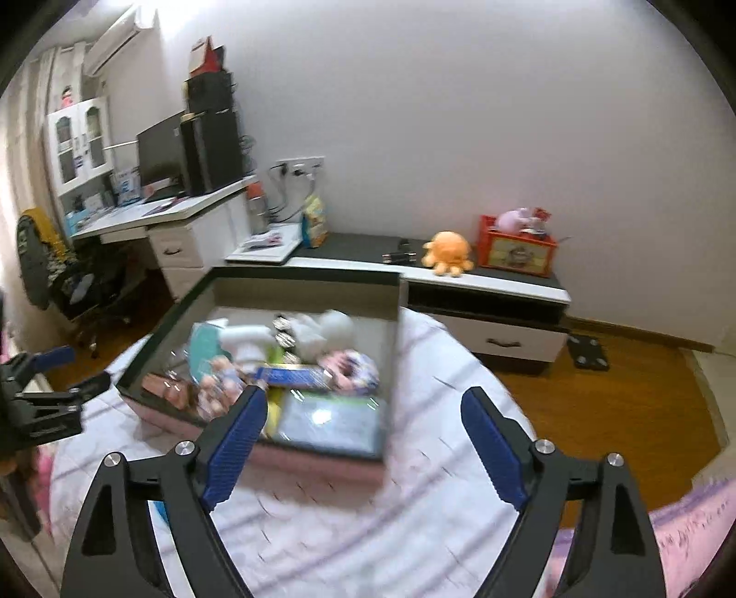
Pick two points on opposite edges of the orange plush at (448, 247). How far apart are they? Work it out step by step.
Physical span ≈ 16.8 cm
Endpoints: (446, 275), (450, 231)
Span in the image = √((450 − 446)² + (275 − 231)²) = 44 px
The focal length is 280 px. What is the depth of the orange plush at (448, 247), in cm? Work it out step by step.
Distance from the camera = focal length × physical span ÷ span in the image = 280 × 16.8 ÷ 44 = 106.9 cm
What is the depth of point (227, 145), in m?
1.02
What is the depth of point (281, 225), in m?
1.37
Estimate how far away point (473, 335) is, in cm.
109.1
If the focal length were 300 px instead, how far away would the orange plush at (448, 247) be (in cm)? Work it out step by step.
Distance from the camera = focal length × physical span ÷ span in the image = 300 × 16.8 ÷ 44 = 114.5 cm
